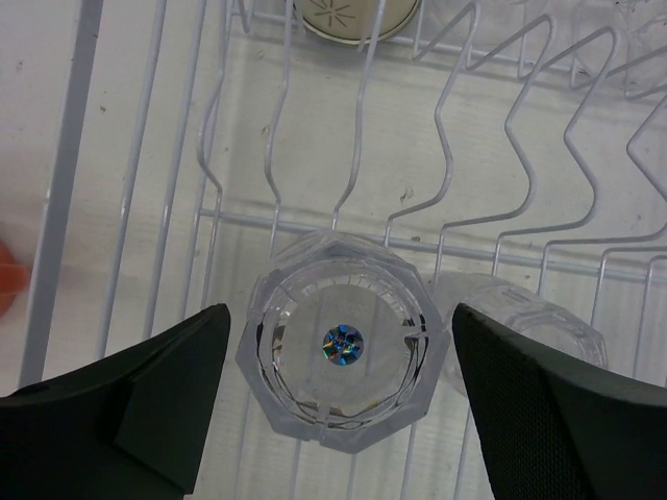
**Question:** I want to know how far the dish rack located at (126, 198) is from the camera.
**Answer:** 0.236 m

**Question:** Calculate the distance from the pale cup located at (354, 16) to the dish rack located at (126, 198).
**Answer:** 0.160 m

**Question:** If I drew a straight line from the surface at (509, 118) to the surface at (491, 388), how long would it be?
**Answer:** 0.188 m

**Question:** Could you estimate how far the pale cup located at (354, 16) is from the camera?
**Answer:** 0.196 m

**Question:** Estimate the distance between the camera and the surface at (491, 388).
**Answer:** 0.111 m

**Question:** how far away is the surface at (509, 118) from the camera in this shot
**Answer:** 0.244 m

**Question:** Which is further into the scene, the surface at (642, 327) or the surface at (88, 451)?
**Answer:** the surface at (642, 327)

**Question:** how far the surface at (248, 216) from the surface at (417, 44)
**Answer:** 0.142 m

